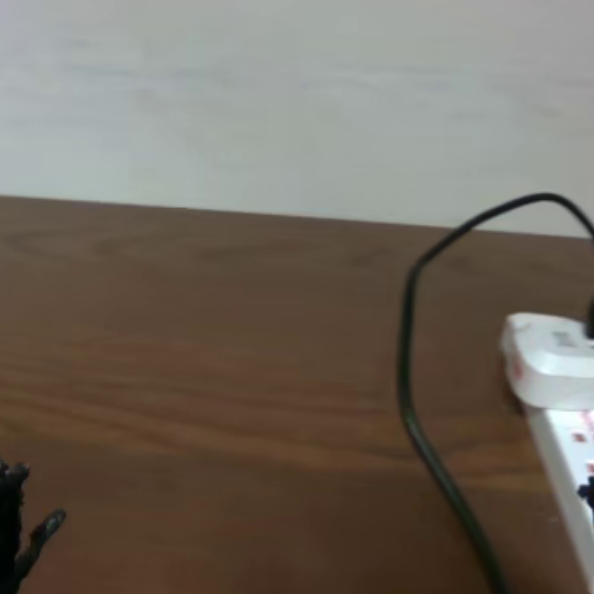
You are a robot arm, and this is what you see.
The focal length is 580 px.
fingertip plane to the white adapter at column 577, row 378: 20.7 cm.
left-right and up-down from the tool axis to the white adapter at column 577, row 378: 15.8 cm to the right; 10.6 cm down.
